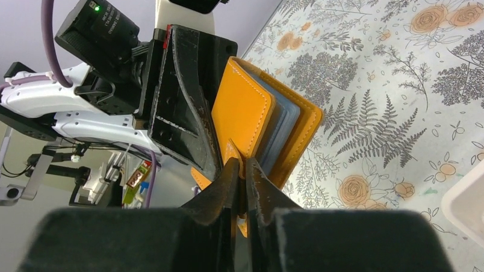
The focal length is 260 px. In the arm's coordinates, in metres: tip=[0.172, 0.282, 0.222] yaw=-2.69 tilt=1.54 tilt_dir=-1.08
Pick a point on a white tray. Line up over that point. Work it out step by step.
White tray: at (469, 201)
Going straight down, the gripper lands at: (403, 231)
Gap right in the picture: about 0.068 m
Gap up in the picture: about 0.000 m
Picture right, in the arm's axes = (cos(yaw), sin(yaw)) = (cos(-2.69), sin(-2.69)) = (-0.900, -0.436)
Picture up, in the arm's axes = (-sin(yaw), cos(yaw)) = (0.436, -0.900)
Move = gap right * picture right + gap up * picture up = 0.068 * (-0.900, -0.436) + 0.000 * (0.436, -0.900) = (-0.061, -0.030) m
New position = tip + move = (0.172, 0.282) + (-0.061, -0.030) = (0.111, 0.252) m
Distance to move = sqrt((-0.061)^2 + (-0.030)^2) = 0.068 m
Lined up before moving (within 0.02 m)? 0.068 >= 0.02, so no
